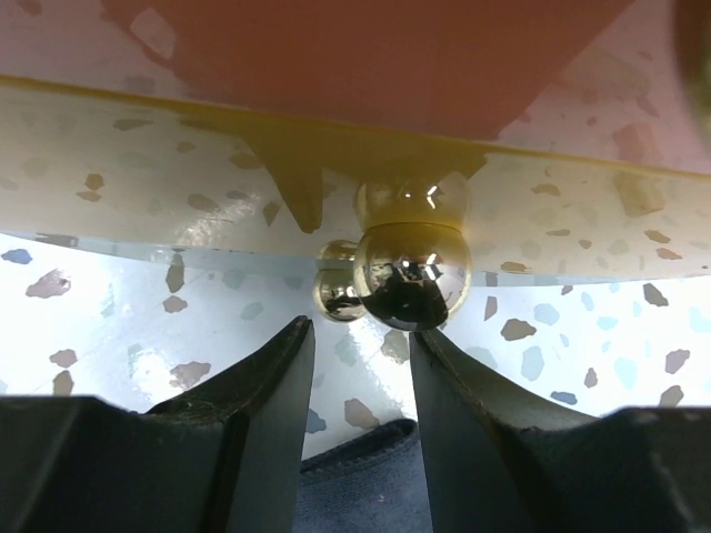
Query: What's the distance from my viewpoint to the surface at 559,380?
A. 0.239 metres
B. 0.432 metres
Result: A
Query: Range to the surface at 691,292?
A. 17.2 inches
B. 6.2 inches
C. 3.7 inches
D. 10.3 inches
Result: D
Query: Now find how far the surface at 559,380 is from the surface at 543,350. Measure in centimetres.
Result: 1.9 centimetres
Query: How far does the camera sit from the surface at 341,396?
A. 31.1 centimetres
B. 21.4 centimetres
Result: B
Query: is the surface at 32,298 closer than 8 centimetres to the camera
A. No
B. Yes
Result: A
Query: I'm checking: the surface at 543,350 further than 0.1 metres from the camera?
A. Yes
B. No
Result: A
